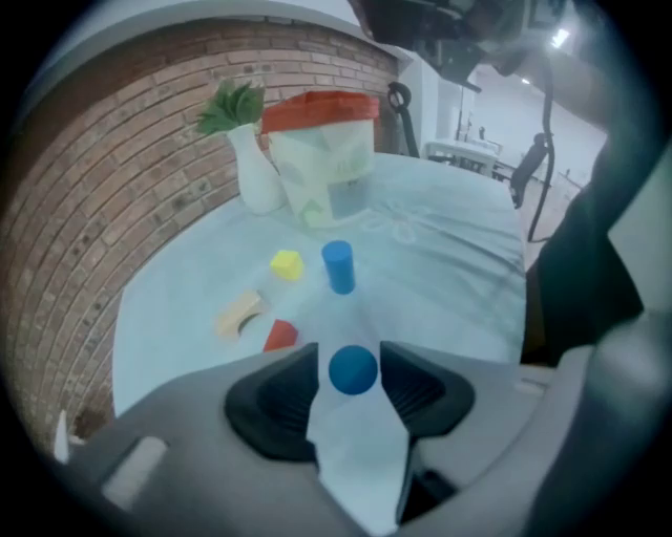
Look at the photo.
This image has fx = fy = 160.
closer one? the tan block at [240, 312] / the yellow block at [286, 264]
the tan block
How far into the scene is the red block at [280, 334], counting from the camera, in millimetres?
140 mm
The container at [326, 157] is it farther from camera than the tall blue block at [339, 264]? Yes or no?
yes
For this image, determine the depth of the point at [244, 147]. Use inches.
10.0 in
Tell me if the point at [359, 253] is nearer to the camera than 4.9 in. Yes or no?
no
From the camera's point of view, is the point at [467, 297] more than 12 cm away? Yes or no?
yes
